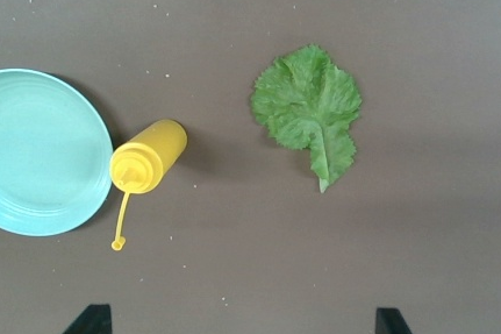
**Question:** From this photo, how wide is the green lettuce leaf at (306, 100)?
1) 3 in 2) 6 in 3) 20 in 4) 11 in
**Answer:** 2) 6 in

**Question:** From the camera's point of view, is the green lettuce leaf at (306, 100) or the yellow squeeze bottle at (138, 164) farther away?
1) the yellow squeeze bottle 2) the green lettuce leaf
**Answer:** 2) the green lettuce leaf

